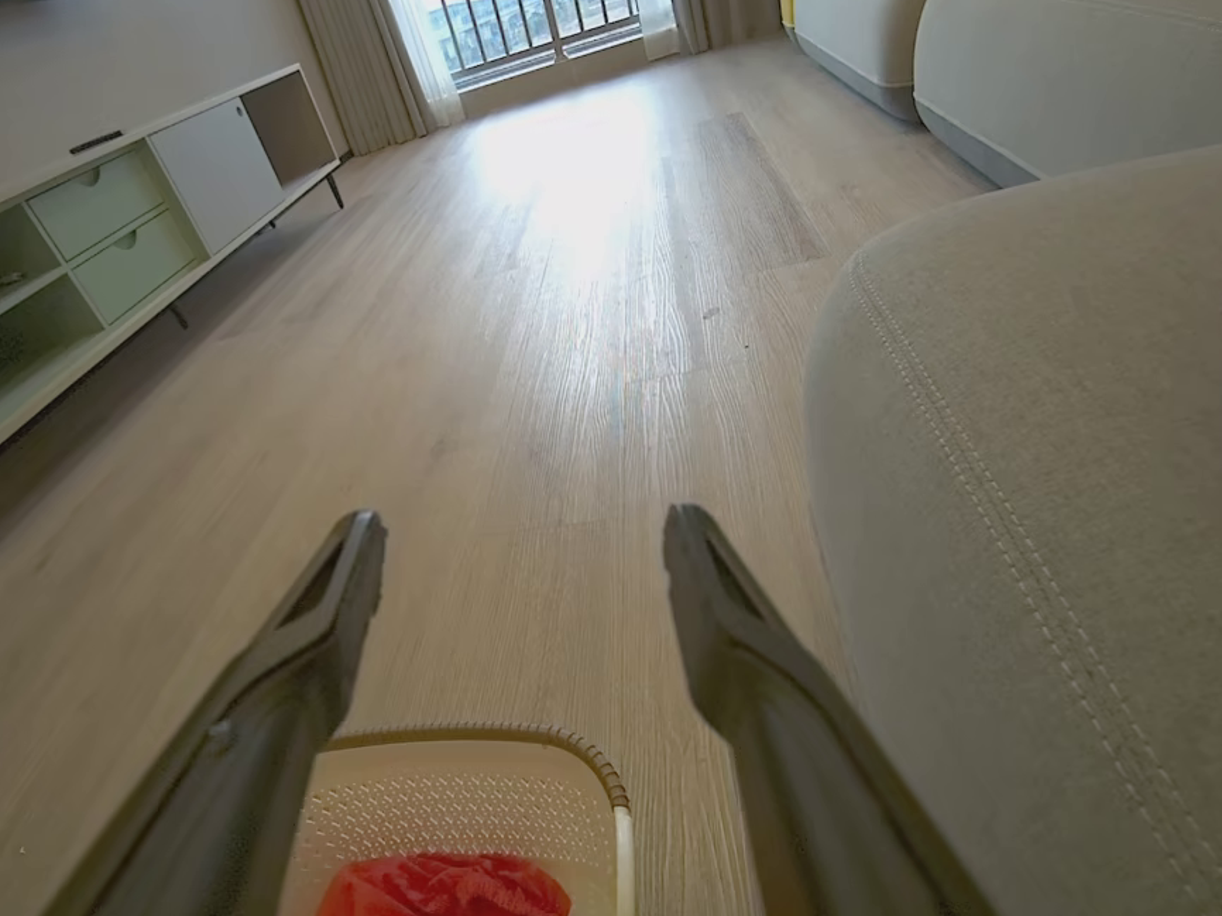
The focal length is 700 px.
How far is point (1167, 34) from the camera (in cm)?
68.0
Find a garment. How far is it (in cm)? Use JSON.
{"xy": [428, 887], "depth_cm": 47.4}
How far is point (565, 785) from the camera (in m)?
0.43
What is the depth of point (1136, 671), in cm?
19.9
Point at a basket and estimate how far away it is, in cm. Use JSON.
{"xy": [484, 788], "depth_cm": 44.4}
